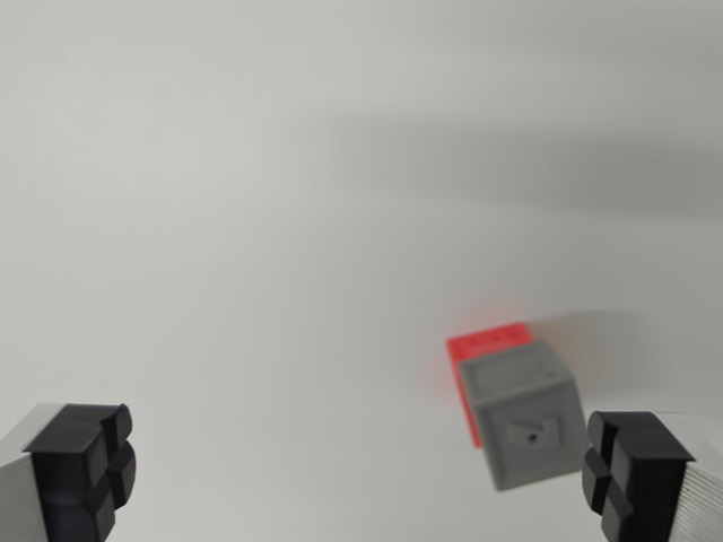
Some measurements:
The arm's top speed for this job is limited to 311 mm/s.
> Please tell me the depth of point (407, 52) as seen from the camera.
14 inches
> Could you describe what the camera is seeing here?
Two dark gripper fingers reach in from the lower corners over a plain, pale surface. Near the right finger there is a grey block-like object with a bright red one partly hidden behind it. The rest of the surface is empty apart from some soft shadows.
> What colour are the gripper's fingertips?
Black
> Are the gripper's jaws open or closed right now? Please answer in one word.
Open
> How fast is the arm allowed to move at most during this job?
311 mm/s
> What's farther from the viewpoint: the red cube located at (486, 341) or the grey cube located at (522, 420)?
The red cube
